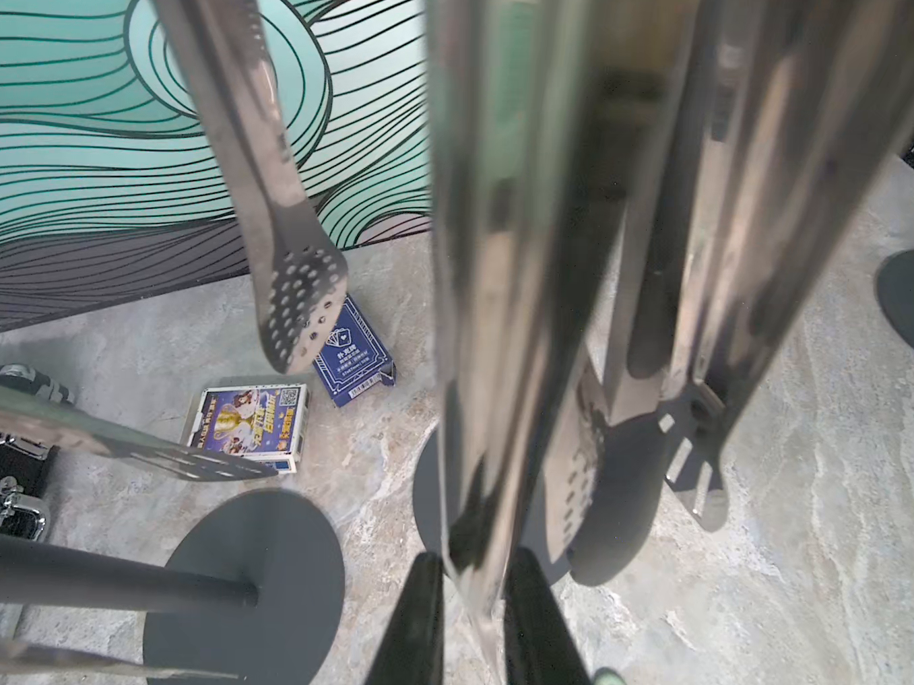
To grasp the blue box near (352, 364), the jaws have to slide left.
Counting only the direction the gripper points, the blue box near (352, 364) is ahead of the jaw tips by 0.28 metres.
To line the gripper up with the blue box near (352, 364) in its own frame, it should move 0.11 metres to the left and 0.14 metres down.
